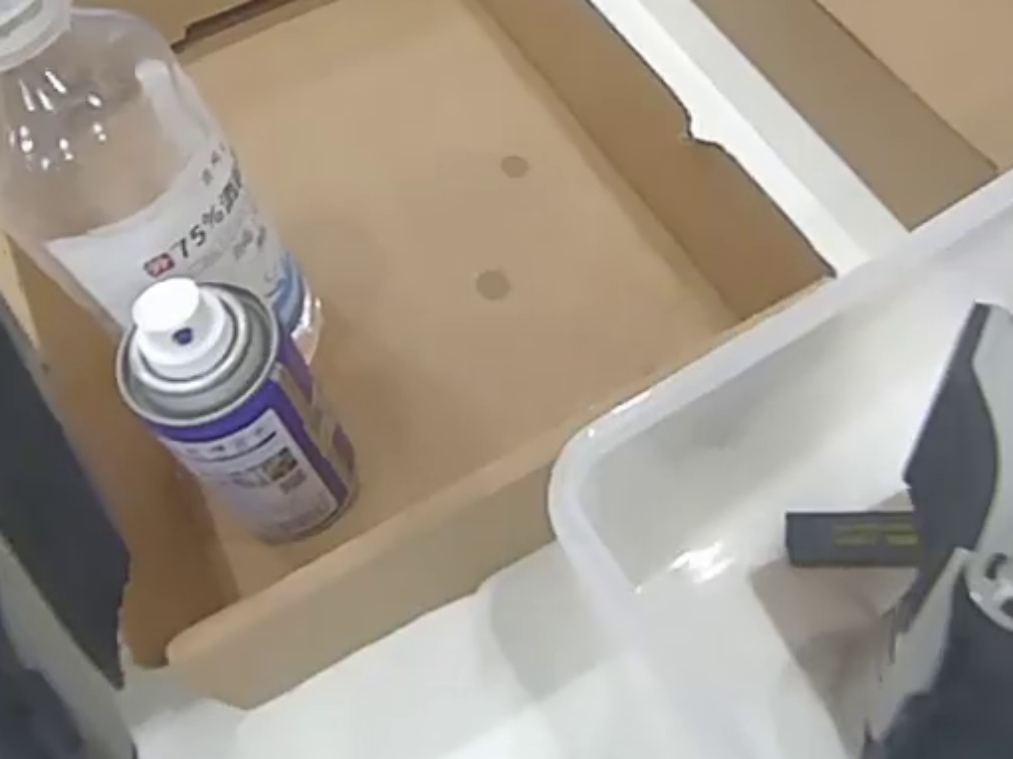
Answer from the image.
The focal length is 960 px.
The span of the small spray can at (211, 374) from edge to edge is 4.2 cm.
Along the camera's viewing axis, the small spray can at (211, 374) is 23.7 cm out.
